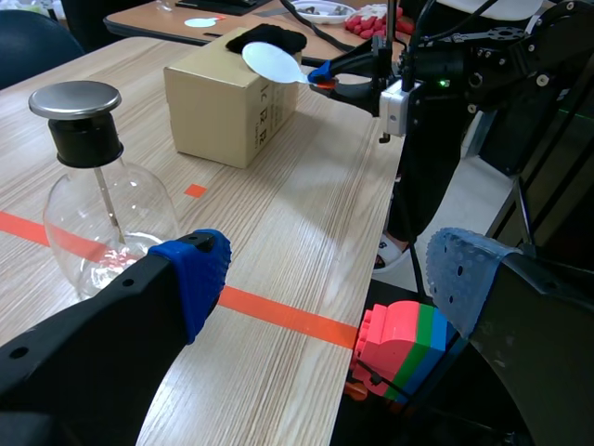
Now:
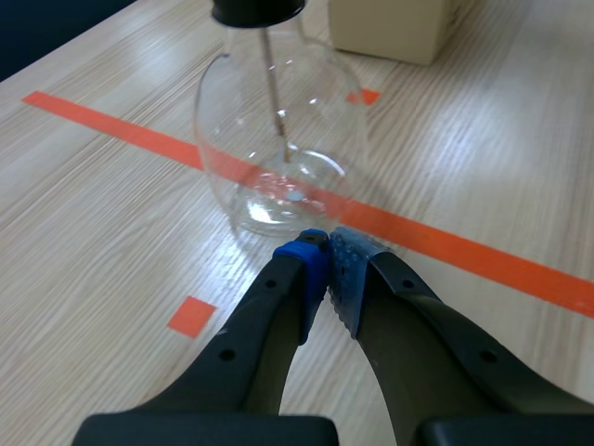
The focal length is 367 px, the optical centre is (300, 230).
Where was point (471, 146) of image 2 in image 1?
[262, 228]
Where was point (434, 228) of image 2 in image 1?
[229, 286]
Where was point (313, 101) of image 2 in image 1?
[131, 208]
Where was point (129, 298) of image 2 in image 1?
out of view
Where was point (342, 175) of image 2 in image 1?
hidden
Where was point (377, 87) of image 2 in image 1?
[205, 184]
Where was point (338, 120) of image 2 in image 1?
[151, 218]
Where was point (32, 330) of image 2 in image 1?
out of view
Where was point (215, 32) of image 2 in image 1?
hidden
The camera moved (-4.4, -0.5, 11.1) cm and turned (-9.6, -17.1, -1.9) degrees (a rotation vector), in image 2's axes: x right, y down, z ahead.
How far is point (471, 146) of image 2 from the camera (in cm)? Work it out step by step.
Same point in image 1: (262, 228)
Lens distortion: small
Without the rotation = (262, 228) rotated by (9.6, 17.1, 1.9) degrees = (374, 165)
Parallax in x = 374 − 471 = -97 px
Pixels from centre = 374 − 300 = 74 px
Depth = (focal length × move right − pixels from centre × move ahead) ÷ parallax = (367 × (-4.4) − 74 × 11.1) ÷ (-97) = (-1614.8 − 821.4) ÷ (-97) = -2436.2 ÷ (-97) = 25.1 cm
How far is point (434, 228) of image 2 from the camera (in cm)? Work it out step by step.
Same point in image 1: (229, 286)
Lens distortion: small
Without the rotation = (229, 286) rotated by (9.6, 17.1, 1.9) degrees = (339, 223)
Parallax in x = 339 − 434 = -95 px
Pixels from centre = 339 − 300 = 39 px
Depth = (focal length × move right − pixels from centre × move ahead) ÷ parallax = (367 × (-4.4) − 39 × 11.1) ÷ (-95) = (-1614.8 − 432.9) ÷ (-95) = -2047.7 ÷ (-95) = 21.6 cm
